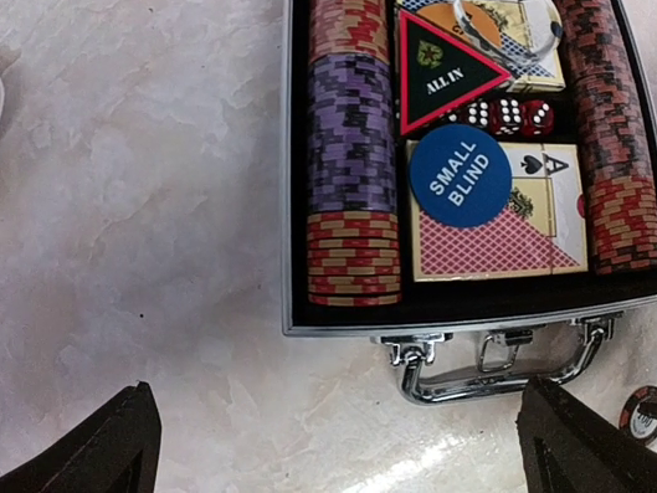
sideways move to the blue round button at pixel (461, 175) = right 5.7 cm
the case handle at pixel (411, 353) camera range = 17.7 cm
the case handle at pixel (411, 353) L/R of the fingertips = right
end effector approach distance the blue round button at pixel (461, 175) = 11.3 cm
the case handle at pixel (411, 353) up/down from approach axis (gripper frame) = down 5.1 cm
